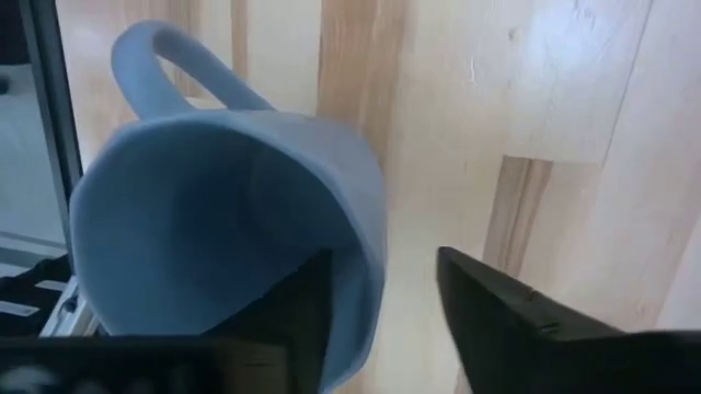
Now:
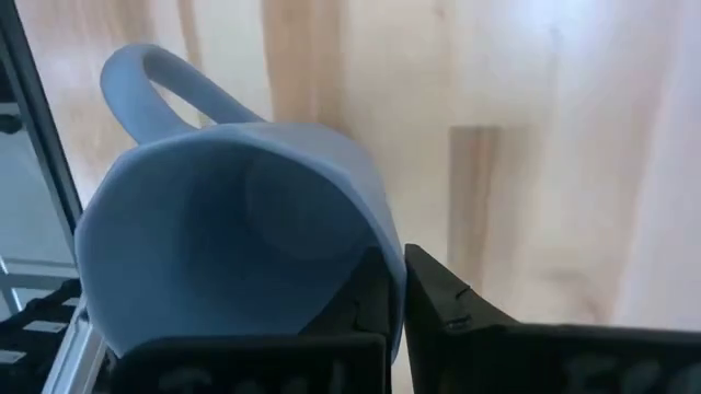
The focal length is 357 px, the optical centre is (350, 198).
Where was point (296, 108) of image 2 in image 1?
[342, 112]
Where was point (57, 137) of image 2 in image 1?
[70, 108]
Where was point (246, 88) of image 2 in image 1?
[291, 83]
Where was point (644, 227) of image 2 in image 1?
[687, 278]
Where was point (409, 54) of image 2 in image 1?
[472, 71]
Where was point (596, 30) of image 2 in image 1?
[671, 72]
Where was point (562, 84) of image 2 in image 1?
[626, 124]
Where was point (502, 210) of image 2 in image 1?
[542, 244]
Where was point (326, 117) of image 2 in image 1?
[373, 125]
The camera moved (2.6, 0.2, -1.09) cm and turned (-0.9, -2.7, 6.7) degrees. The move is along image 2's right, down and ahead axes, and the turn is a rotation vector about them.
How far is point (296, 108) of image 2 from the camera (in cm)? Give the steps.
Same point in image 1: (342, 112)
Lens distortion: small
With the camera's turn undone = (342, 112) rotated by (0.9, 2.7, -6.7) degrees = (348, 107)
Parallax in x = 348 - 296 = 52 px
Pixels from centre = 348 - 350 = -2 px
Depth = (focal length × move right - pixels from centre × move ahead) / parallax = (357 × 2.6 - (-2) × (-1.09)) / 52 = (928.2 - 2.18) / 52 = 926.02 / 52 = 17.8 cm
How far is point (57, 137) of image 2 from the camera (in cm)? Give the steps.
Same point in image 1: (70, 108)
Lens distortion: small
With the camera's turn undone = (70, 108) rotated by (0.9, 2.7, -6.7) degrees = (87, 137)
Parallax in x = 87 - 57 = 30 px
Pixels from centre = 87 - 350 = -263 px
Depth = (focal length × move right - pixels from centre × move ahead) / parallax = (357 × 2.6 - (-263) × (-1.09)) / 30 = (928.2 - 286.67) / 30 = 641.53 / 30 = 21.4 cm
